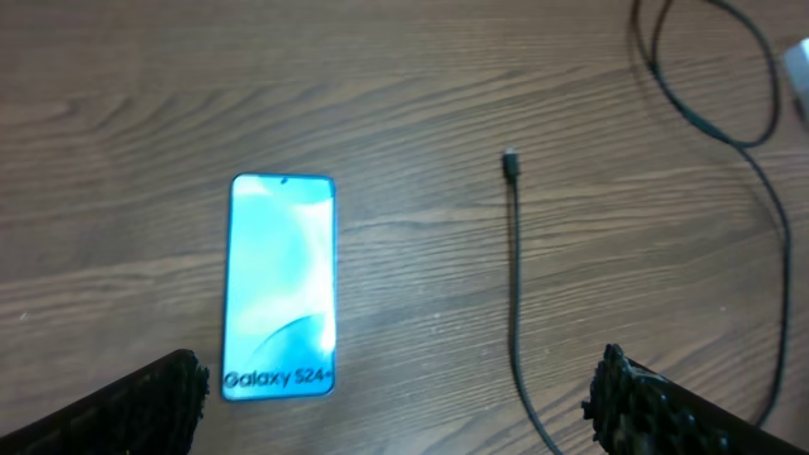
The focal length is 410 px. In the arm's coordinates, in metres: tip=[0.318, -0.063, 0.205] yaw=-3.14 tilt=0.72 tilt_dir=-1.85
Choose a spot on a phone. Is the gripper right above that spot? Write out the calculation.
Phone: at (279, 333)
Spot straight below the gripper: (333, 339)
Gap right in the picture ≈ -0.036 m
Gap up in the picture ≈ 0.003 m
Picture right, in the arm's axes = (cos(yaw), sin(yaw)) = (cos(-3.14), sin(-3.14)) = (-1.000, -0.002)
Picture up, in the arm's axes = (-sin(yaw), cos(yaw)) = (0.002, -1.000)
Move = gap right × picture right + gap up × picture up = -0.036 × (-1.000, -0.002) + 0.003 × (0.002, -1.000) = (0.036, -0.003) m
Goal = tip + move = (0.318, -0.063) + (0.036, -0.003) = (0.354, -0.066) m
Distance to move = √(0.036² + (-0.003)²) = 0.036 m
Lined up (within 0.02 m)? 0.036 ≥ 0.02, so no
